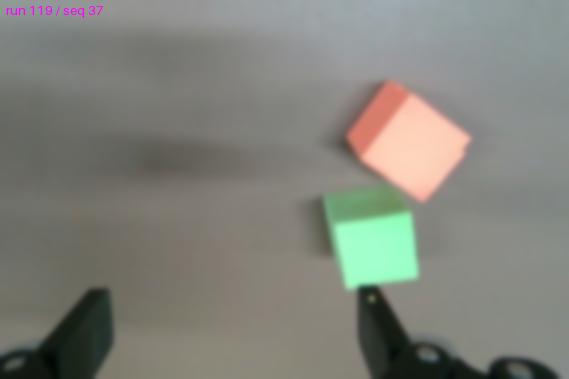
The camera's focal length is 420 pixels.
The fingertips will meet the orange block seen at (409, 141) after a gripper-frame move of 0.116 meters to the right, 0.042 meters up and 0.138 meters forward.
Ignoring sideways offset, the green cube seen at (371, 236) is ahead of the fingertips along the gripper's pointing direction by 0.152 meters.
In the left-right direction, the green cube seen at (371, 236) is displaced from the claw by 0.095 meters to the right.
